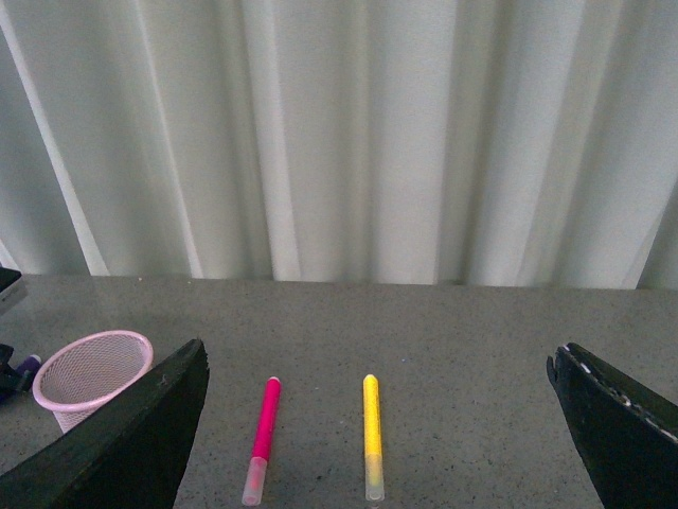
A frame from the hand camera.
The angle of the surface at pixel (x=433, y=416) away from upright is 90 degrees.
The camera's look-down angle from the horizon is 29 degrees.
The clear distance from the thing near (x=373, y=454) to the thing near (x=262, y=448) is 3.4 in.
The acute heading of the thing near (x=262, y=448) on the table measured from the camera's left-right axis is 89 degrees.
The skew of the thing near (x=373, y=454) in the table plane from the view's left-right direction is 88 degrees.
